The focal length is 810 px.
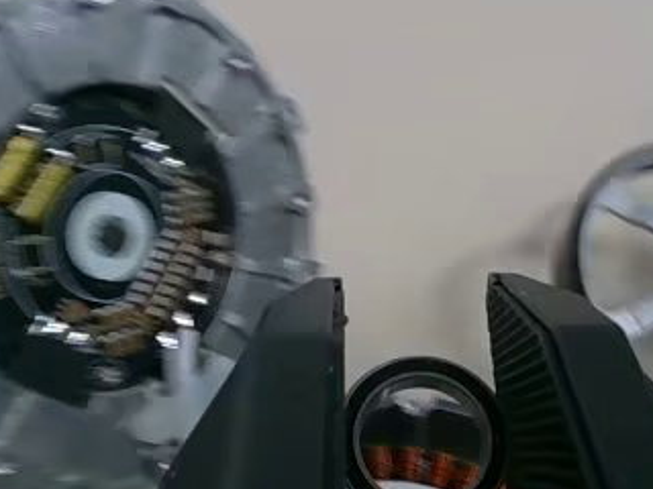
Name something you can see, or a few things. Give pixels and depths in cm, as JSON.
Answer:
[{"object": "housing", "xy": [66, 237], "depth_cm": 13.3}]

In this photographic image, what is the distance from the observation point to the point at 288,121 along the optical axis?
162mm

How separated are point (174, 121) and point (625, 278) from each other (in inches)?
5.55

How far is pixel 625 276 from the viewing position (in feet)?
0.745

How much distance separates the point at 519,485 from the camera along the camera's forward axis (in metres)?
0.081

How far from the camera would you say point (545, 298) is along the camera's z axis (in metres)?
0.087

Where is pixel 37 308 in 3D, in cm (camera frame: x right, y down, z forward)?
(-4.6, 1.0, 12.9)

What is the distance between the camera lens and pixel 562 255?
0.693 feet

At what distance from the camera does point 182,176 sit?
0.495 feet

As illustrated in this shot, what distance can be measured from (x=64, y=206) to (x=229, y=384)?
7.0 cm

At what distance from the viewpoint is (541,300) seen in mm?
86

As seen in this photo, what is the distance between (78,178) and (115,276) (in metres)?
0.018

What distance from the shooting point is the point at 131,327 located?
0.458ft

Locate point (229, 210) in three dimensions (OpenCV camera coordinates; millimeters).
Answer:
(-19, -6, 156)
